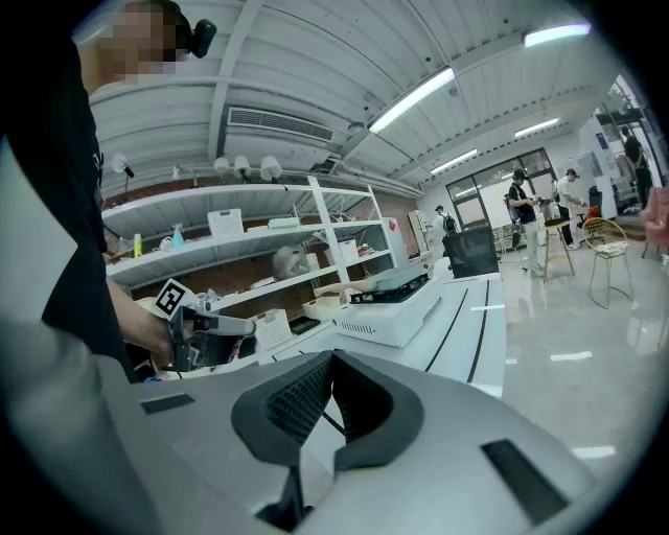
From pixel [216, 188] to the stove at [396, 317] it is 140.3 centimetres.
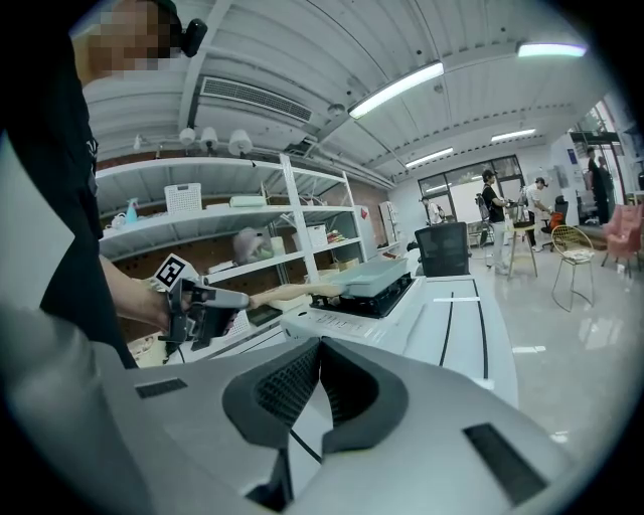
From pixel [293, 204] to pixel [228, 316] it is 123.3 centimetres.
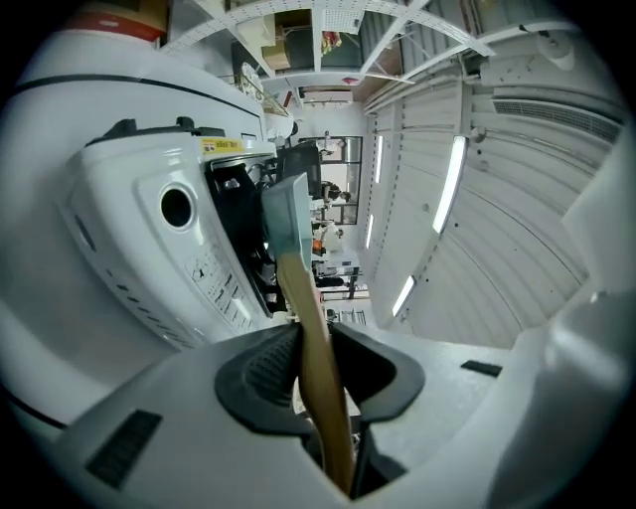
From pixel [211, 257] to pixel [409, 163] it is 389.8 centimetres.
